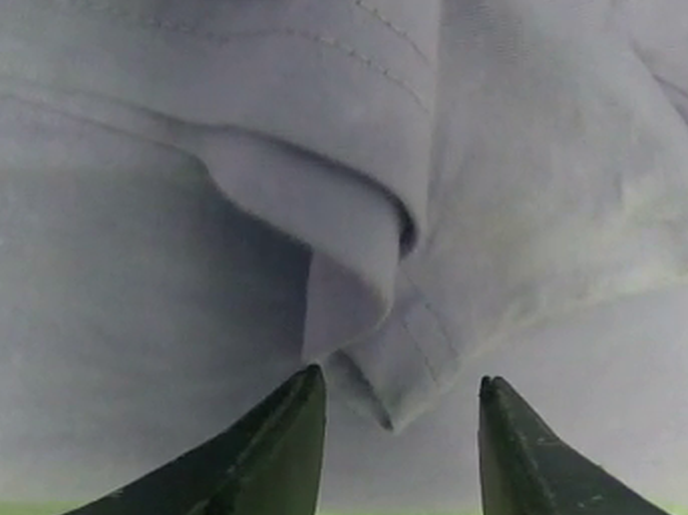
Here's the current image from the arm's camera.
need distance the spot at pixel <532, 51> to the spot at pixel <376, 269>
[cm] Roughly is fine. about 5 centimeters
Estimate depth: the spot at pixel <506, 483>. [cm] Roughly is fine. about 9 centimeters
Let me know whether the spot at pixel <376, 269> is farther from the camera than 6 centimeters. yes
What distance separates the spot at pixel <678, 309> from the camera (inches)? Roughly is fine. about 8 inches
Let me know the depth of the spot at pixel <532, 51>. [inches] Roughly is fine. about 6 inches
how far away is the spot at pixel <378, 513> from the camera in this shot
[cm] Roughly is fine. about 21 centimeters
